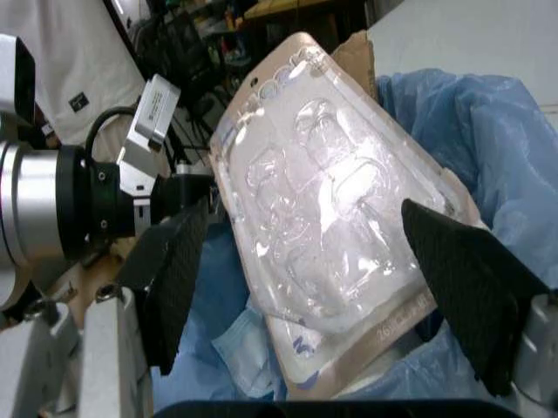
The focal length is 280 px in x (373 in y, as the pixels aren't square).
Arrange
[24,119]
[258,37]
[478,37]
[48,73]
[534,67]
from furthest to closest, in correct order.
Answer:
[258,37], [48,73], [478,37], [534,67], [24,119]

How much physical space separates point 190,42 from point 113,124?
2435 mm

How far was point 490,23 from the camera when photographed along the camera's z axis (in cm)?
41.1

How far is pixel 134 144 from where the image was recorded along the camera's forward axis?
0.22 metres

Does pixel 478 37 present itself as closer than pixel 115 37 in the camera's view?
Yes

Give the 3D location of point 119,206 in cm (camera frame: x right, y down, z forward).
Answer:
(-11.8, -0.2, 21.3)

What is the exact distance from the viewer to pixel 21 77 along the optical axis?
20.0 cm

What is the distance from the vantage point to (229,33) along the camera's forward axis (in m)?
2.68

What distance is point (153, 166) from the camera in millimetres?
224

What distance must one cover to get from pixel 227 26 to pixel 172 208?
283.6 centimetres

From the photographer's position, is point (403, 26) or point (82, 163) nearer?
point (82, 163)

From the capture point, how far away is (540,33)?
346 millimetres

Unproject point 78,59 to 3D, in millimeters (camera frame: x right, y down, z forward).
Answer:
(-620, -355, 885)

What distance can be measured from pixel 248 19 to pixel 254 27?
0.10 metres

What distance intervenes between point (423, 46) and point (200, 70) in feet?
9.48

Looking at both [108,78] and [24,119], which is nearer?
[24,119]

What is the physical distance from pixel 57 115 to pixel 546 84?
1.18m

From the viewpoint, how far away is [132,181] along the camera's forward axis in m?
0.22

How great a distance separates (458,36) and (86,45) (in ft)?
3.29

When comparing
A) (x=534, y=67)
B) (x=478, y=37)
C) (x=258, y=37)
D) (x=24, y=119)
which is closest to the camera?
(x=24, y=119)

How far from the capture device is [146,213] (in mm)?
219

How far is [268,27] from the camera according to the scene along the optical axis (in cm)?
190.5

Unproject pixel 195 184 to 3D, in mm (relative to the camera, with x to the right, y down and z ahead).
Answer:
(-64, -15, 227)
